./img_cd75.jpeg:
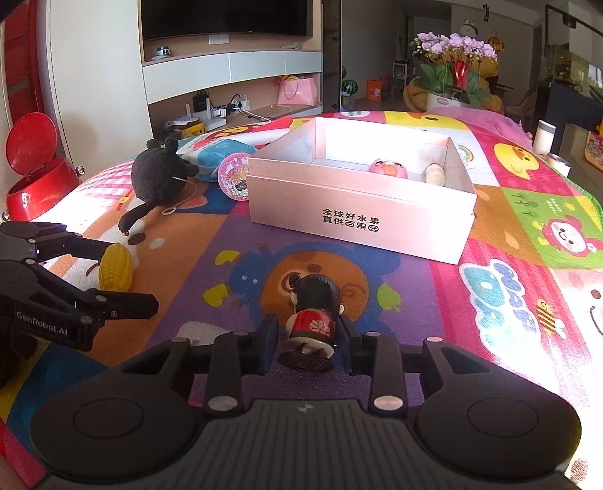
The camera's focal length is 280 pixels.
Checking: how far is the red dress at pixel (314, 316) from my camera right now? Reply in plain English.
It's roughly 12.8 cm from the lens.
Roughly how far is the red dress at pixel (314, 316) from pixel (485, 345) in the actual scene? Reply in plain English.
12.9 cm
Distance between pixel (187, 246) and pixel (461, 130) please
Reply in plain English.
That's roughly 58.3 cm.
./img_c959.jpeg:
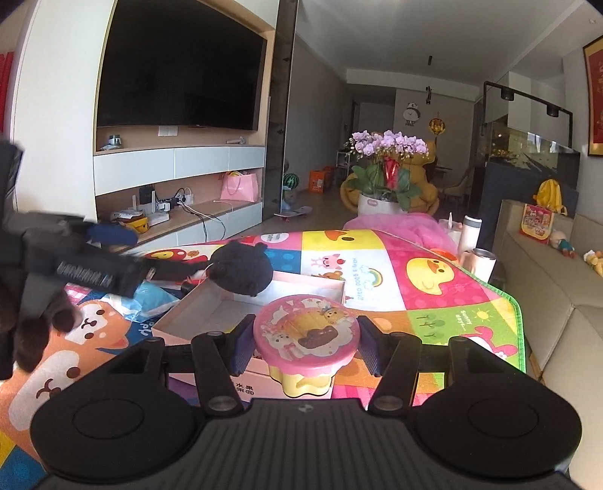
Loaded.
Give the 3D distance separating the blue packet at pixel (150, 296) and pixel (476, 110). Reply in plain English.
Roughly 579.1 cm in a straight line.
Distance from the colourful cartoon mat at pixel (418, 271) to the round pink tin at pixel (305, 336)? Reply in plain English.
It's about 52.1 cm.
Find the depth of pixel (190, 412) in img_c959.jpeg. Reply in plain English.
It's about 5.1 cm away.
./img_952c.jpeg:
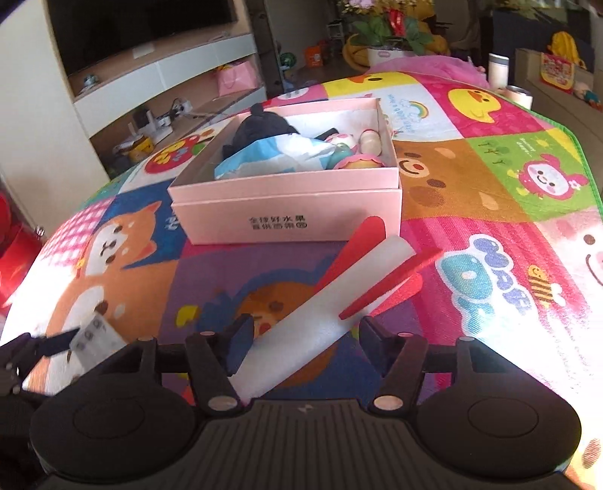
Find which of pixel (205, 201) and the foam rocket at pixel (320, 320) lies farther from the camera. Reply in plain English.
Pixel (205, 201), by depth.
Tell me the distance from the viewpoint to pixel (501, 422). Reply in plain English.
Roughly 4.0 cm from the viewpoint.
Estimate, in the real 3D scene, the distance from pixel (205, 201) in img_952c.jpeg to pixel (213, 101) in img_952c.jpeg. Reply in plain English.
About 218.2 cm apart.
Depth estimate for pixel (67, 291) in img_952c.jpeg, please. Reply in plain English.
About 26.1 cm from the camera.
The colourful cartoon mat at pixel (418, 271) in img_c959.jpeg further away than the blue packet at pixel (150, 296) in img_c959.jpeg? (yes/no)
Yes
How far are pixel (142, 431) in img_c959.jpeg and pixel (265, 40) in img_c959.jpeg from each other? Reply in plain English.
Estimated: 290.1 cm.
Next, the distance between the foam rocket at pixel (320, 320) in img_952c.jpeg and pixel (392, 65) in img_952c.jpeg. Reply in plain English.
86.0 cm
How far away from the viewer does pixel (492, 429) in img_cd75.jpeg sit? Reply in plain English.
Roughly 4.1 cm from the viewpoint.
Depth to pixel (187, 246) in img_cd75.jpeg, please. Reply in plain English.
It's 24.9 cm away.
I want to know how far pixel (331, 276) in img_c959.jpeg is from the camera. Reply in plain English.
That's 57.2 cm.
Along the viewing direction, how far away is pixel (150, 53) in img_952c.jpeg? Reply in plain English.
That's 120.1 cm.
